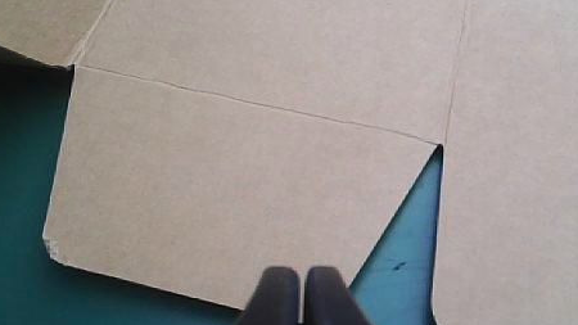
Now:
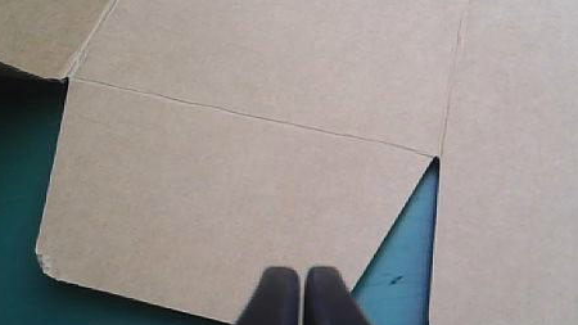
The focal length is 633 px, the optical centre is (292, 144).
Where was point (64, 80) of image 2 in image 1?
[70, 67]
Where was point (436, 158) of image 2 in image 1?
[439, 145]
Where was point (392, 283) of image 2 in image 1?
[395, 269]
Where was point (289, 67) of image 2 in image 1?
[294, 55]
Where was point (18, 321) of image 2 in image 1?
[27, 305]
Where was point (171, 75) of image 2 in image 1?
[176, 62]
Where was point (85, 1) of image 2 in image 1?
out of view
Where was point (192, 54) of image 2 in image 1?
[197, 42]
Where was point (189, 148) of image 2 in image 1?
[194, 135]
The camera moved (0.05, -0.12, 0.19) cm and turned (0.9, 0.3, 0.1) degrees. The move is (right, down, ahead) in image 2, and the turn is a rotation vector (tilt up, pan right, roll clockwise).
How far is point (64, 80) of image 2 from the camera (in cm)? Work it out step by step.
Same point in image 1: (70, 67)
Lens distortion: small
Without the rotation = (70, 67) rotated by (-0.9, -0.3, -0.1) degrees = (67, 77)
Disparity in x = 67 − 64 = 3 px, too small to triangulate
Estimated depth ≈ 31.1 cm
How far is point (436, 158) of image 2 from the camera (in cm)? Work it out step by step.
Same point in image 1: (439, 145)
Lens distortion: small
Without the rotation = (439, 145) rotated by (-0.9, -0.3, -0.1) degrees = (436, 155)
Disparity in y = 155 − 158 = -3 px, too small to triangulate
Estimated depth ≈ 27.8 cm
